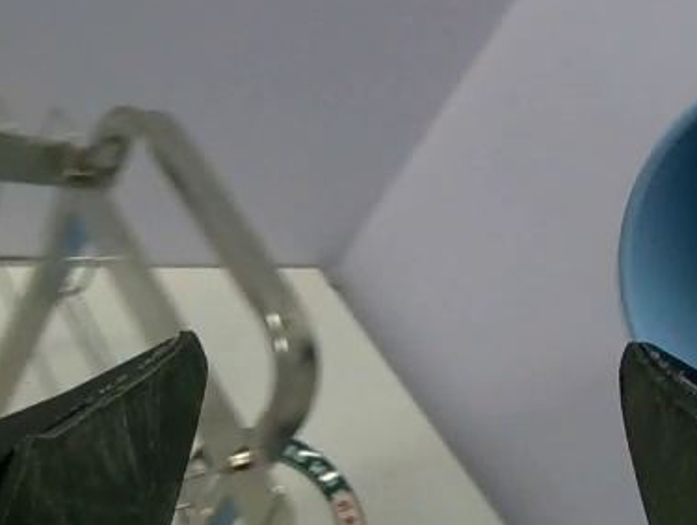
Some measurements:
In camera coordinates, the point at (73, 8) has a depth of 26.5 inches.
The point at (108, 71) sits 29.0 inches from the camera.
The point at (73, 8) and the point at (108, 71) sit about 3.0 inches from each other.
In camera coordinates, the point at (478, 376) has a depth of 39.5 inches.
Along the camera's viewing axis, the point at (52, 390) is 29.5 inches out.
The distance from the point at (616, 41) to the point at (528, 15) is 5.4 inches.
